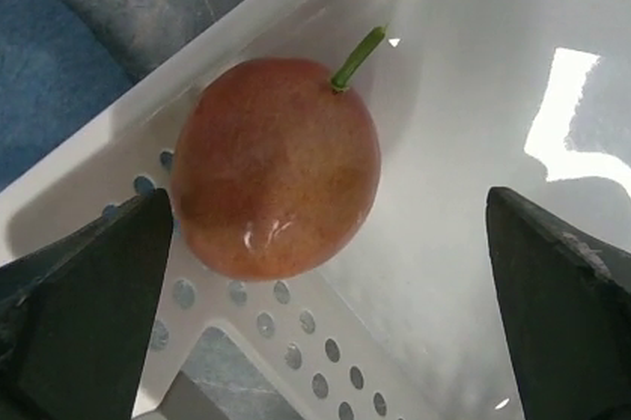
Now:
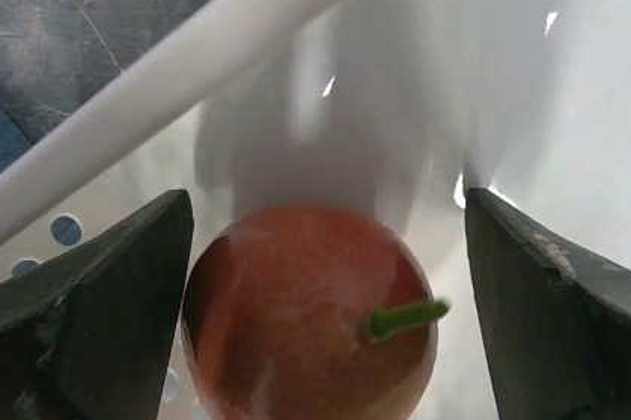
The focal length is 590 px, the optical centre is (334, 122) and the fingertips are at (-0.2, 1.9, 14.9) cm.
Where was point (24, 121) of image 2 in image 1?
[137, 76]
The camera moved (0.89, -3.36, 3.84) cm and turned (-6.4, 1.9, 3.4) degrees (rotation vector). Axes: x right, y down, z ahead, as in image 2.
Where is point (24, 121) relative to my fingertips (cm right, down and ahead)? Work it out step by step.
In image 1: (137, 76)
Lens distortion: small
Corrected for the turn = (137, 76) rotated by (6.4, -1.9, -3.4) degrees = (108, 21)
Shift in y = 21 - 121 = -100 px
Pixels from centre = 21 - 122 = -101 px
Depth = (focal length * move down - pixels from centre * move ahead) / shift = (590 * (-3.36) - (-101) * 3.84) / (-100) = (-1982.4 - (-387.84)) / (-100) = -1594.56 / (-100) = 15.9 cm
Right of the camera = (x - centre x) * depth / focal length = (24 - 334) * 15.9 / 590 = -8.4 cm
Down from the camera = (y - centre y) * depth / focal length = (121 - 122) * 15.9 / 590 = 0.0 cm
From the fingertips = (right, down, depth) - fingertips = (-8.4, 0.0, 15.9) - (-0.2, 1.9, 14.9) = (-8.2, -1.9, 1.0) cm
Between the fingers? no
